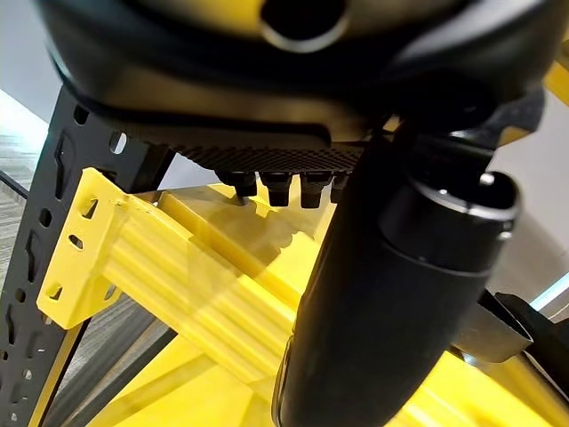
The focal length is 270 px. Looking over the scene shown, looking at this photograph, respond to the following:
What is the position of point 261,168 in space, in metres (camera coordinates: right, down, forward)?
(-0.012, -0.019, 0.090)

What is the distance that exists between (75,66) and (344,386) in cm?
9.1

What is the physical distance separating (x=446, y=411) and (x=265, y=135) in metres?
0.153

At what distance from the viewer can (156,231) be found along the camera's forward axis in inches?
5.13

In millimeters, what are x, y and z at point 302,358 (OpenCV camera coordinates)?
(2, 38, 77)

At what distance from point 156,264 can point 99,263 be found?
0.037 m

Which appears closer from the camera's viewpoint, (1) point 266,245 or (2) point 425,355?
(2) point 425,355

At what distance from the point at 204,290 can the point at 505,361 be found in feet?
0.895

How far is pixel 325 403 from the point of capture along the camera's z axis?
7.3 cm

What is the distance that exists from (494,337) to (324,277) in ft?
0.712

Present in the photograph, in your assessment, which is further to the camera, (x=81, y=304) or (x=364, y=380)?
(x=81, y=304)

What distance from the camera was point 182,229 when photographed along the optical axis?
13.3 centimetres

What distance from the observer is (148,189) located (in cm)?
14.0

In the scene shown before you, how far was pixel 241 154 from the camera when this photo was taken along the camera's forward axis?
7.7 centimetres

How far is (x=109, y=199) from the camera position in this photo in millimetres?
132

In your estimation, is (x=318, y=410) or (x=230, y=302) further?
(x=230, y=302)

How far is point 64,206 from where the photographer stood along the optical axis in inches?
5.69

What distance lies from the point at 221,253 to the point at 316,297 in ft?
0.254

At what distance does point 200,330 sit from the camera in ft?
0.448

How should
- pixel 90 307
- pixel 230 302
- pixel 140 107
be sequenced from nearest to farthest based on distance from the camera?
1. pixel 140 107
2. pixel 230 302
3. pixel 90 307

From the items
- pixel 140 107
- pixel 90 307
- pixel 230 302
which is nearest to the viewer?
pixel 140 107

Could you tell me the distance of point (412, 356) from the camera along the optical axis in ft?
0.206

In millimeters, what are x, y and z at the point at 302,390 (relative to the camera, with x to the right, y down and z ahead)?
(2, 47, 77)
